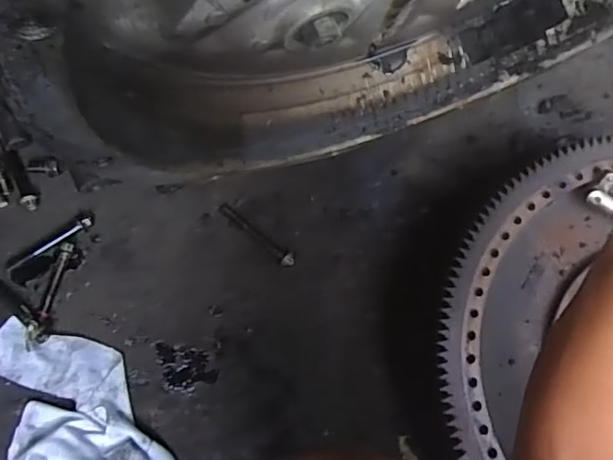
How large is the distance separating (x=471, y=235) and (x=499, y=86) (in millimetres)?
149

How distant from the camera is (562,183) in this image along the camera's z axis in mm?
622

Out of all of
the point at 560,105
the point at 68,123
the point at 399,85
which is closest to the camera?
the point at 68,123

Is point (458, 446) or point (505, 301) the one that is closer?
point (458, 446)

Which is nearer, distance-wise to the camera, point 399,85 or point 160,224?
point 399,85

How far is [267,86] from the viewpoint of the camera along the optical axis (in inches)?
18.90

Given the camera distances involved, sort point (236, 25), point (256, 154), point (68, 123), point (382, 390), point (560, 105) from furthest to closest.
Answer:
1. point (560, 105)
2. point (382, 390)
3. point (256, 154)
4. point (236, 25)
5. point (68, 123)

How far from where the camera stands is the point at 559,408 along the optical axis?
0.31 meters

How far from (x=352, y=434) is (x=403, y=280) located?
185 millimetres

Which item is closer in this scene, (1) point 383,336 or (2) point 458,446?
(2) point 458,446

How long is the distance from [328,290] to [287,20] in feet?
1.13

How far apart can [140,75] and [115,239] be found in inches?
11.48

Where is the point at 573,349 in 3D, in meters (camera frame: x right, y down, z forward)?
(0.149, 0.067, 0.322)

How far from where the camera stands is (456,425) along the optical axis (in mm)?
548

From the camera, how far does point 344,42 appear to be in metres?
0.48

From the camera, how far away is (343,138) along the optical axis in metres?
0.52

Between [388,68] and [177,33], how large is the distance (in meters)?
0.25

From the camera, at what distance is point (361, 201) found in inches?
26.81

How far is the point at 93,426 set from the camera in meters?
0.58

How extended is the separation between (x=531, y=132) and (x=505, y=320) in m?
0.26

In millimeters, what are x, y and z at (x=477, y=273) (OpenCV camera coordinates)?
(174, 44, 587)

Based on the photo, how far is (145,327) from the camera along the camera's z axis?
0.62m

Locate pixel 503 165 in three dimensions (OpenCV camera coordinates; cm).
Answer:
(24.3, -8.0, 71.2)
